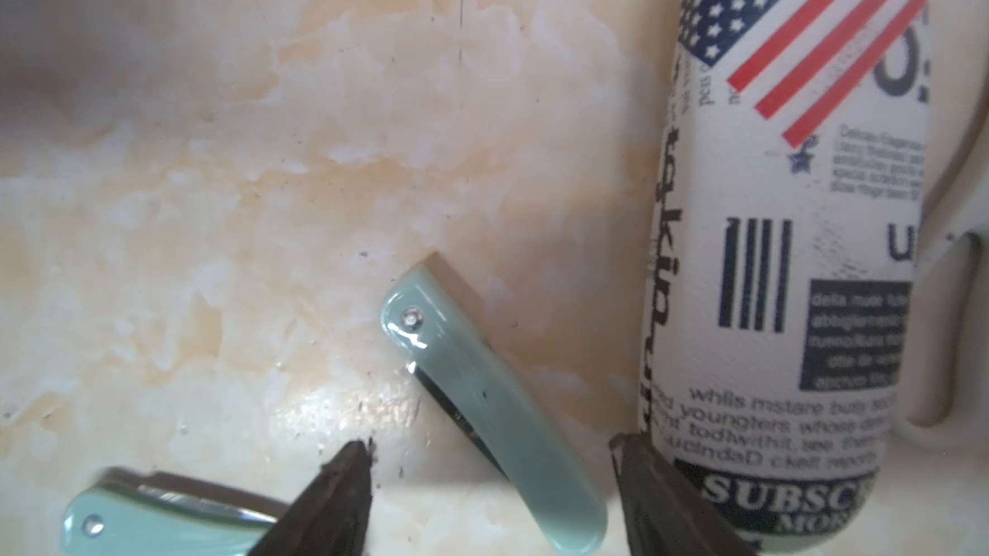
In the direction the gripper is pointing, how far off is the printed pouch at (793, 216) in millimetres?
approx. 18 mm

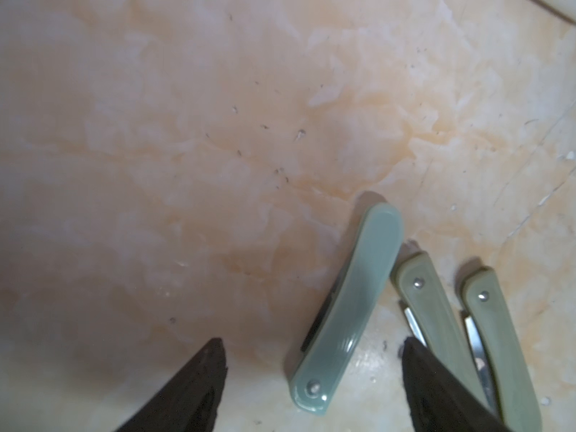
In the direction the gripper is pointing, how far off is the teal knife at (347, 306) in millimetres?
approx. 21 mm

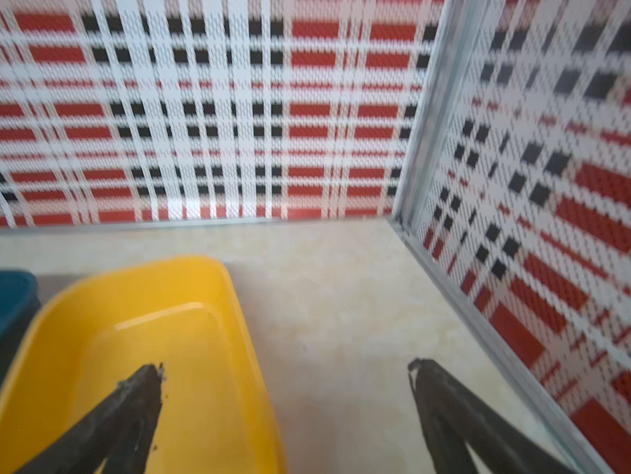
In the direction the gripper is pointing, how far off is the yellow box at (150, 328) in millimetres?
approx. 158 mm

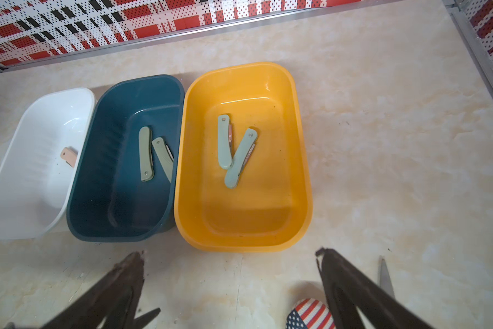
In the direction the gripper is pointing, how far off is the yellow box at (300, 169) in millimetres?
approx. 142 mm

